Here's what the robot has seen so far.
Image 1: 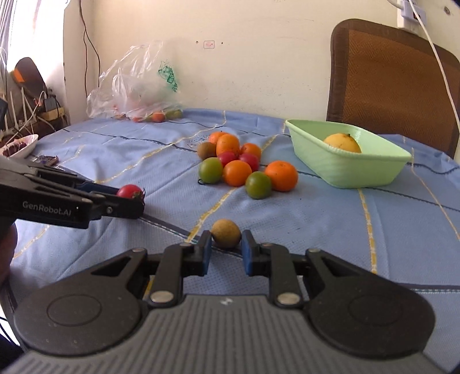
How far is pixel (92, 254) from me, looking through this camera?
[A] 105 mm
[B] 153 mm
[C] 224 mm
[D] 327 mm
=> B
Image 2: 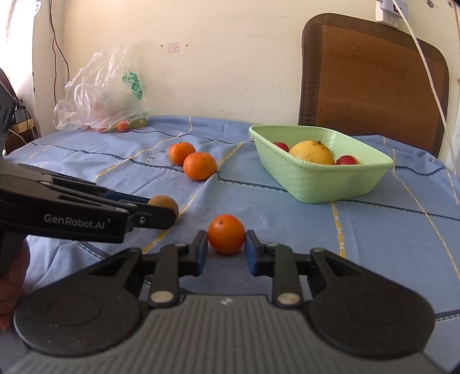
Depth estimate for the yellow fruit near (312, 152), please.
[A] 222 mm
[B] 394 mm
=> A
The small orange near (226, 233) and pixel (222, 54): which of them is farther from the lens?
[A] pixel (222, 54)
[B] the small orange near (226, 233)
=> A
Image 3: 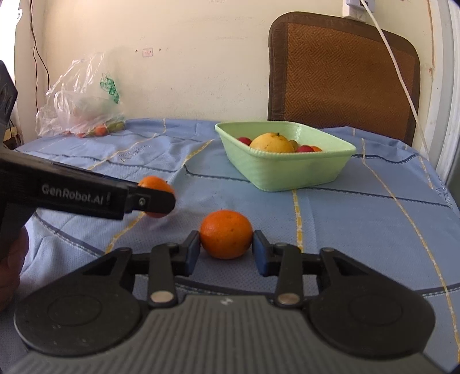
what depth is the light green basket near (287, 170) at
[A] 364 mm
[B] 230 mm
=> B
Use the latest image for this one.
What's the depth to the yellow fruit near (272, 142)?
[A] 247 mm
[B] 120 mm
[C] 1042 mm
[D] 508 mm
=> A
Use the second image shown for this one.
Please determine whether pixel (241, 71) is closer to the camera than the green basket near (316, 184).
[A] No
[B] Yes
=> A
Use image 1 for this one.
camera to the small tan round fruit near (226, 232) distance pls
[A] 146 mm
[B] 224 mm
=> A
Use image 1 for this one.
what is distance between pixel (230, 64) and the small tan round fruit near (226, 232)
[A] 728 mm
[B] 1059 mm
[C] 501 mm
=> C
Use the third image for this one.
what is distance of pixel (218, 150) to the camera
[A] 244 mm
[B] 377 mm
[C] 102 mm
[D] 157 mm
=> B
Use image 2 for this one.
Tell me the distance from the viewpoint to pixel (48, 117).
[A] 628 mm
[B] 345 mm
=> A
